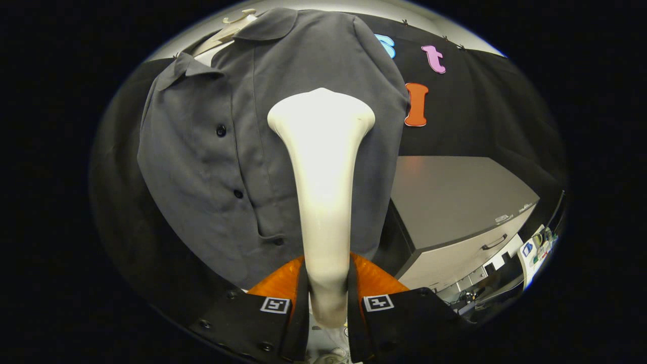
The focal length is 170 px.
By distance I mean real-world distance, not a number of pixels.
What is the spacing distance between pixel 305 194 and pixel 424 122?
1057 mm

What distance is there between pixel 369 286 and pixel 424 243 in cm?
14.6

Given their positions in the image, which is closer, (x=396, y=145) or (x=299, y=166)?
(x=299, y=166)

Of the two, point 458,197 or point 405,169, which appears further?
point 405,169

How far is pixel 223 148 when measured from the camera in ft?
0.595

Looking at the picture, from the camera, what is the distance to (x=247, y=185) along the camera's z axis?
0.209 metres

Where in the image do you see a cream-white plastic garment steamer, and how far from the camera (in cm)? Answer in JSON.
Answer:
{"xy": [323, 202], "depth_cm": 11.4}

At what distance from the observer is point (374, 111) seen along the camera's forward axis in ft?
0.539

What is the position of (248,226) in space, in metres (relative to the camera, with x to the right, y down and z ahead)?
(-0.125, 0.068, 0.237)

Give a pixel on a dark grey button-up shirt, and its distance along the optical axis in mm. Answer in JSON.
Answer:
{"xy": [227, 151], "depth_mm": 184}

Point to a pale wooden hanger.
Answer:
[227, 31]

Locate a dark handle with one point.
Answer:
(494, 242)

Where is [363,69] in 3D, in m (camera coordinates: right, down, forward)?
(0.043, -0.164, 0.143)

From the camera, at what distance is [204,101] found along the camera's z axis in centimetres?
14.5

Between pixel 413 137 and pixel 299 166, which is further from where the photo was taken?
pixel 413 137

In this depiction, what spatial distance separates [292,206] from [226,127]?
0.506ft

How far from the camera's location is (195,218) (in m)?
0.226

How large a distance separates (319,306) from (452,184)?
35.8 centimetres

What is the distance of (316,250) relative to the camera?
111 mm

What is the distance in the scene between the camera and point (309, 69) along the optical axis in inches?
5.76

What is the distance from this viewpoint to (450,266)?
269 mm
